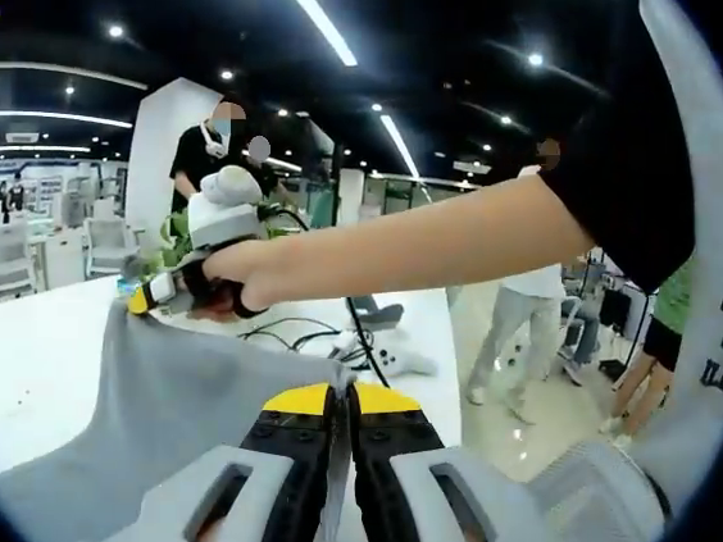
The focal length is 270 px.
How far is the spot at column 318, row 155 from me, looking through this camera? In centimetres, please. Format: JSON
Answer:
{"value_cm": 171.5}
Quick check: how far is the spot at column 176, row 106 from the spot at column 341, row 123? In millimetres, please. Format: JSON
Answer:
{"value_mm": 2762}
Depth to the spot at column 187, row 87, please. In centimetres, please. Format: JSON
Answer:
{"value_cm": 230.3}
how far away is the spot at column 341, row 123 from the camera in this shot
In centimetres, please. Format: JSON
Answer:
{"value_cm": 418.3}
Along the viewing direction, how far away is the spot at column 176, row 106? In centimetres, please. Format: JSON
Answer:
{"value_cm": 226.1}
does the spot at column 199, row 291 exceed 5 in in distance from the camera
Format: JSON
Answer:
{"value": true}
